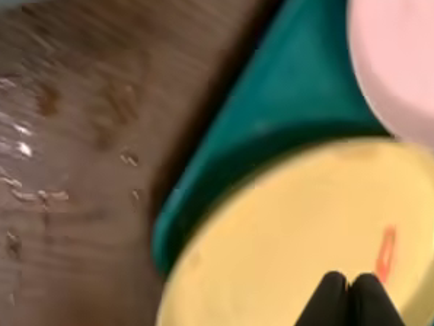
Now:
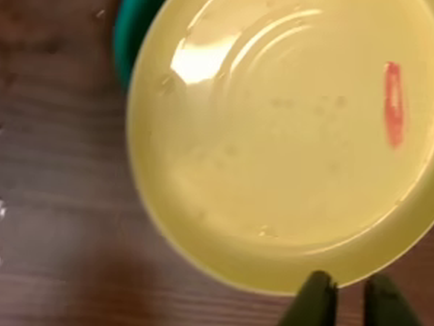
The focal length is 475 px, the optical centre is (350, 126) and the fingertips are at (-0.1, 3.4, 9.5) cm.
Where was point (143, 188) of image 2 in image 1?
out of view
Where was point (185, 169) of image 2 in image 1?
[196, 321]
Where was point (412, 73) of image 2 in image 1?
[406, 233]
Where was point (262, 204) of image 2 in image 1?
out of view
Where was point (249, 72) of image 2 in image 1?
[267, 244]
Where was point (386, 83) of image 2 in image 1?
[383, 243]
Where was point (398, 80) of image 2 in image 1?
[393, 239]
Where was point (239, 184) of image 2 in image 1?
out of view
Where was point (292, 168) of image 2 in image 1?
[288, 312]
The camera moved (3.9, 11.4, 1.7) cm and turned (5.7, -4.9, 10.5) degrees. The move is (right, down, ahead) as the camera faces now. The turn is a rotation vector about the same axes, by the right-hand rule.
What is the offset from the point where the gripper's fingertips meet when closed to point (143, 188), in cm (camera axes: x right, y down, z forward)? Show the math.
Match in image 1: out of view, so can't triangulate
Estimated depth ≈ 19.3 cm
Right of the camera = (x − centre x) × depth ÷ focal length = (143 − 350) × 19.3 ÷ 475 = -8.4 cm
Down from the camera = (y − centre y) × depth ÷ focal length = (188 − 126) × 19.3 ÷ 475 = 2.5 cm
Offset = (right, down, depth) − fingertips = (-8.4, 2.5, 19.3) − (-0.1, 3.4, 9.5) = (-8.3, -0.9, 9.8) cm
Would the fingertips close on that exact spot? no
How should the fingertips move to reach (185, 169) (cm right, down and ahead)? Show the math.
Match in image 1: (196, 321)
Lens distortion: small
Corrected for the turn = (196, 321) rotated by (-5.7, 4.9, -10.5) degrees = (276, 396)
Parallax in y = 396 − 169 = 227 px
Pixels from centre = 396 − 126 = 270 px
Depth = (focal length × move down − pixels from centre × move ahead) ÷ parallax = (475 × 11.4 − 270 × 1.7) ÷ 227 = (5415 − 459) ÷ 227 = 4956 ÷ 227 = 21.8 cm
Right of the camera = (x − centre x) × depth ÷ focal length = (185 − 350) × 21.8 ÷ 475 = -7.6 cm
Down from the camera = (y − centre y) × depth ÷ focal length = (169 − 126) × 21.8 ÷ 475 = 2.0 cm
Offset = (right, down, depth) − fingertips = (-7.6, 2.0, 21.8) − (-0.1, 3.4, 9.5) = (-7.5, -1.4, 12.3) cm
Would the fingertips close on that exact spot? no
